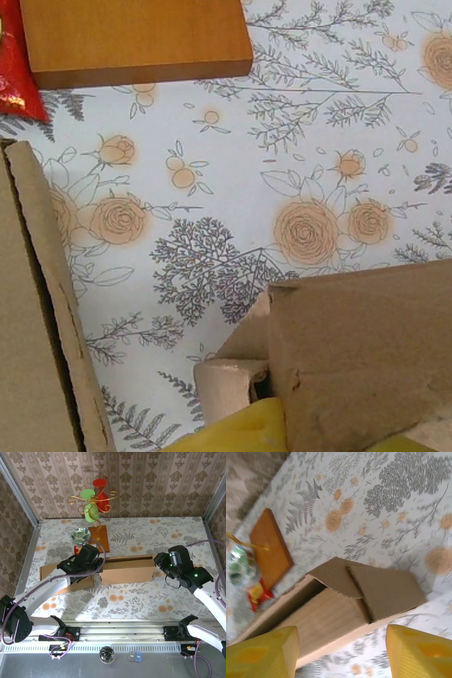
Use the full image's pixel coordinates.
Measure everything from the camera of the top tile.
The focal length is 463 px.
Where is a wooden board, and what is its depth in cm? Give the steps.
Location: (128, 19)
Endpoints: (25, 30), (243, 17)
Apparent size = √((243 − 25)² + (30 − 17)²) = 218 px
Physical size ≈ 11.8 cm
Depth = focal length × physical size / apparent size = 463 × 11.8 / 218 = 25.1 cm
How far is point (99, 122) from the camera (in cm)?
25.6
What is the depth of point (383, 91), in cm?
31.1
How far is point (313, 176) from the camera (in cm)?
28.4
